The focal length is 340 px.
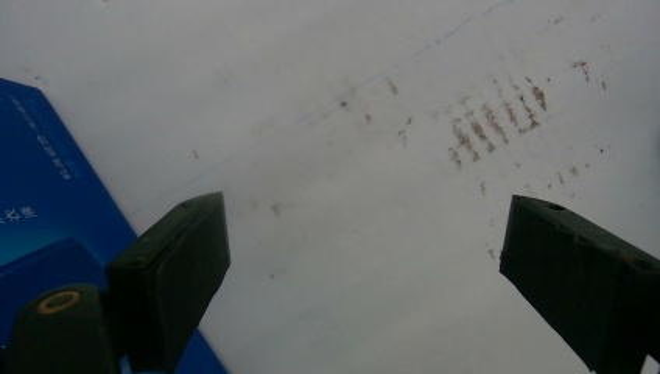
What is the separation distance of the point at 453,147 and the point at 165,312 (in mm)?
192

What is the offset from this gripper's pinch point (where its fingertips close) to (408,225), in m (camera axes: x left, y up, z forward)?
(-0.041, -0.018, 0.104)

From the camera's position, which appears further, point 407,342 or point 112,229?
point 407,342

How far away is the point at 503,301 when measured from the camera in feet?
0.744

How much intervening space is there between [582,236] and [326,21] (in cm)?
17.8

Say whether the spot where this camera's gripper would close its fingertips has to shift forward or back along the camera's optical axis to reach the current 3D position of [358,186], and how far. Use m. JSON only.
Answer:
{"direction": "forward", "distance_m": 0.099}

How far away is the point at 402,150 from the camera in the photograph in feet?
0.692

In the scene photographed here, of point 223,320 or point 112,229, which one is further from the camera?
point 223,320

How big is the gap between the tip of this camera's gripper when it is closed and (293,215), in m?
0.104

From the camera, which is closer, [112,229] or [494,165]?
[112,229]

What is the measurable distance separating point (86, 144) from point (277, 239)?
12.7 cm

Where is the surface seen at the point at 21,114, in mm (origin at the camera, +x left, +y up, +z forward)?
(153, 36, 167)

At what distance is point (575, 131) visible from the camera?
0.218m

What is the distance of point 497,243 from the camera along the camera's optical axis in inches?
8.75

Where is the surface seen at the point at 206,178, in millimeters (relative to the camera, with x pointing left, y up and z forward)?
(74, 5, 205)

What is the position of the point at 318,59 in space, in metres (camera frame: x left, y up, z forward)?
(0.006, 0.076, 0.202)

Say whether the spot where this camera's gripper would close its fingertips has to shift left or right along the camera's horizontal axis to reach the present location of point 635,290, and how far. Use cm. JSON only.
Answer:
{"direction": "right", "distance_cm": 4.3}

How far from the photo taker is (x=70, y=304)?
59 millimetres

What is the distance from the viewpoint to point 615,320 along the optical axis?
6.2cm

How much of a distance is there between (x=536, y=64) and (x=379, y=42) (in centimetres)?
10.2

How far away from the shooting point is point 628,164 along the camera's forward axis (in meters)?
0.223

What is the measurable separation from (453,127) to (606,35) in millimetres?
115

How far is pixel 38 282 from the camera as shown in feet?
0.417

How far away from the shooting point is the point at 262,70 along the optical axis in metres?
0.201

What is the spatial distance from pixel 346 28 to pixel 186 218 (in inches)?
6.52
